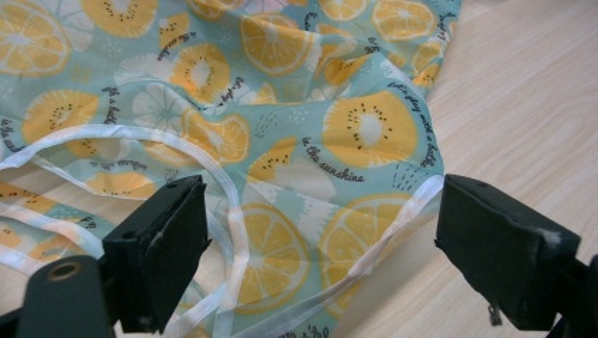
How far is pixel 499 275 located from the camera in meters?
0.073

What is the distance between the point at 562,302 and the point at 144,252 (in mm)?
89

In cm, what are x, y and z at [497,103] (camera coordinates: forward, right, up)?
(22.0, 14.3, 4.8)

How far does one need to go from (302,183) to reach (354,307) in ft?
0.223

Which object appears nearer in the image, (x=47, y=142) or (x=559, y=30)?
(x=47, y=142)

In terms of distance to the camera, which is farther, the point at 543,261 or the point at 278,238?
the point at 278,238

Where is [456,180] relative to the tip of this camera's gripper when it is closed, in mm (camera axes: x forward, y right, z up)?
(-25, 36, 4)

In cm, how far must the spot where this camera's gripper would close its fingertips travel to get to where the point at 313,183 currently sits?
4.9

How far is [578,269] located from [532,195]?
0.147m

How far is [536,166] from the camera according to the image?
194mm

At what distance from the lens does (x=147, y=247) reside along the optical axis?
0.066m

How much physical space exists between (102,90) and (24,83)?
4.4cm

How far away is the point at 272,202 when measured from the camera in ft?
0.537

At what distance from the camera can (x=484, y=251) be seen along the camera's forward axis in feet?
0.254

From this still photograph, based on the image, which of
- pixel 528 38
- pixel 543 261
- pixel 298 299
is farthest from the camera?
pixel 528 38

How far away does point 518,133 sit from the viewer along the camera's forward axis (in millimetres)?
207

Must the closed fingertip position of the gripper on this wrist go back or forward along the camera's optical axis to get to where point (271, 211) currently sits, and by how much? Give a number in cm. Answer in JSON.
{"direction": "forward", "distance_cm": 4.9}

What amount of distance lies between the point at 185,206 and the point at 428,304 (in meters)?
0.134

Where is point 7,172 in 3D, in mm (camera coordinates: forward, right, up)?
(166, -159, -2)

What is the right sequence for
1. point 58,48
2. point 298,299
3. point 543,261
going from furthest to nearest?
1. point 58,48
2. point 298,299
3. point 543,261

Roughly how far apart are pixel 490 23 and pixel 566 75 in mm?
74

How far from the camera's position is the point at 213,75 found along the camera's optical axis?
0.690ft

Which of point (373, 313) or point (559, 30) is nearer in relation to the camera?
point (373, 313)

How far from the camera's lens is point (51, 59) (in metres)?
0.191

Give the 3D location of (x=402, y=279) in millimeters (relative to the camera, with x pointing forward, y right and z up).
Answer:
(160, 54, -58)

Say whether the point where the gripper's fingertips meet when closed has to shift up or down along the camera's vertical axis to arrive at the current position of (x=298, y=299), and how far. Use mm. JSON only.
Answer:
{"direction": "down", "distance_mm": 55}

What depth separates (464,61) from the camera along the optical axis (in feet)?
0.790
